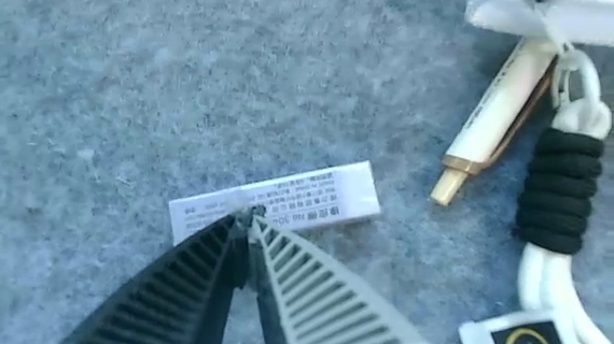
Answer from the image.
**Question:** Along its longest axis, how long is the black coiled wrap? In millimetres, please.
**Answer:** ~31 millimetres

**Question:** Where along the depth axis is the black coiled wrap, counting from the camera? In millimetres, please.
**Answer:** ~127 millimetres

